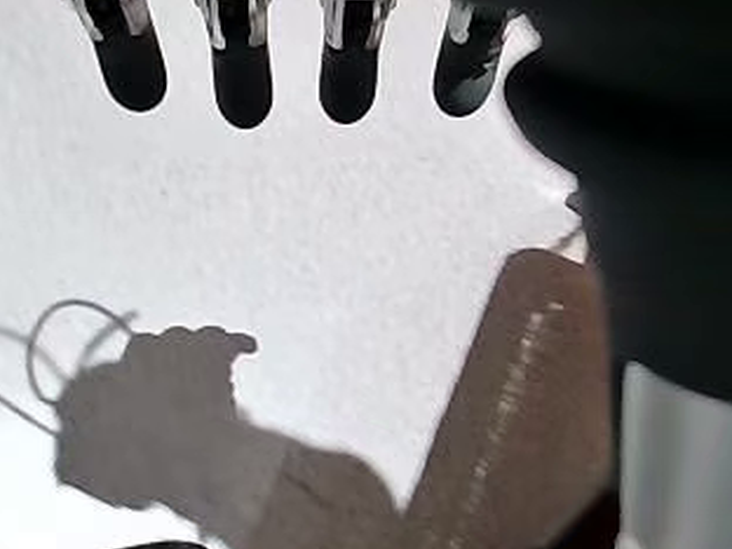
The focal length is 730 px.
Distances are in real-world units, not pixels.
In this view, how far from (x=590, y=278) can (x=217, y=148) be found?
13.31 inches

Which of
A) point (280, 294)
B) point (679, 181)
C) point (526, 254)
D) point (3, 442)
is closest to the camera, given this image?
point (679, 181)

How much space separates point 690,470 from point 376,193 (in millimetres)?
543

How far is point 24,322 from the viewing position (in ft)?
1.57

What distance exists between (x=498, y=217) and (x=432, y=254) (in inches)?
2.98

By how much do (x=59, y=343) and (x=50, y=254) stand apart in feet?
0.22

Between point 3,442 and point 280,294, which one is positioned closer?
point 3,442

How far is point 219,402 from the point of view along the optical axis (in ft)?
1.68

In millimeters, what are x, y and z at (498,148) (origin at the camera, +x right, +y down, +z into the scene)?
(113, -109, 673)

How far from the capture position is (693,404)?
73 mm

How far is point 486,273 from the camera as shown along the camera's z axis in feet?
2.06

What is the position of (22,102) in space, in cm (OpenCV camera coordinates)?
(-25.7, -13.0, 52.7)

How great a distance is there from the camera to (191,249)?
53.9cm

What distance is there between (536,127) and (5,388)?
47.9 cm

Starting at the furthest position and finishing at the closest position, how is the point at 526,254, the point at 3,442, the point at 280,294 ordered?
the point at 526,254 > the point at 280,294 > the point at 3,442

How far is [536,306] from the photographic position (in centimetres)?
63.4

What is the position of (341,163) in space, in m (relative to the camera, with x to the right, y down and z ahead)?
(-0.022, -0.091, 0.610)

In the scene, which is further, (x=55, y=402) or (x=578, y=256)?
(x=578, y=256)

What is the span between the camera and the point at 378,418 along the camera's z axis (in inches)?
21.68

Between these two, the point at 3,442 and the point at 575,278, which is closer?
the point at 3,442

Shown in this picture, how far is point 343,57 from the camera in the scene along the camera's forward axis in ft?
0.61

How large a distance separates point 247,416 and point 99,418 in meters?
0.10

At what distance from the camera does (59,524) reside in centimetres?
45.4
